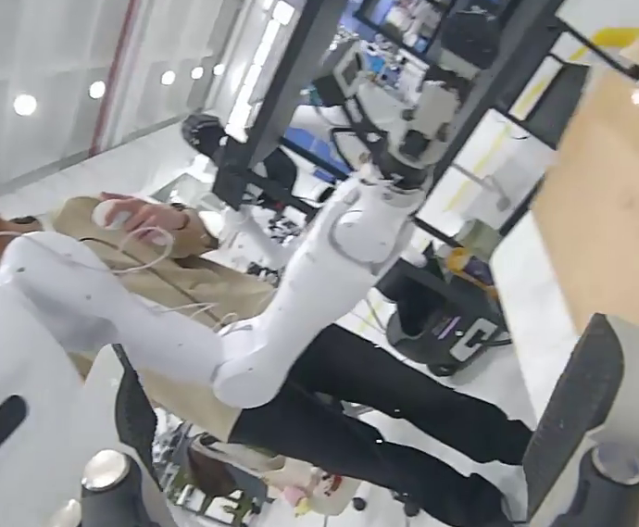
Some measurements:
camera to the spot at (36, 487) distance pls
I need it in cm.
35.7 cm
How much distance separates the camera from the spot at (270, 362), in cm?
66.8 cm
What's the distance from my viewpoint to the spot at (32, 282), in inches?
21.7 in
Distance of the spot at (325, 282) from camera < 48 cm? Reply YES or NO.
NO
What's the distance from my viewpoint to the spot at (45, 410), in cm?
39.3 cm
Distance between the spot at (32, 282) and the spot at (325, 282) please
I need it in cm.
34.3 cm
